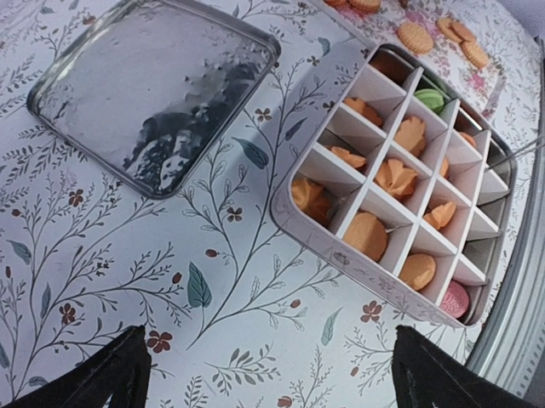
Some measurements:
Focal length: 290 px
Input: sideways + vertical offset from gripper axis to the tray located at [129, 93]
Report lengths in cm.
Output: left 12.0 cm, then up 7.6 cm
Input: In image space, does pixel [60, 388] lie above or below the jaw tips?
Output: below
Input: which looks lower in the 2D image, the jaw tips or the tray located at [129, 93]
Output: the jaw tips
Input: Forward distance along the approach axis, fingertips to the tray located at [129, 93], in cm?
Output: about 17.2 cm
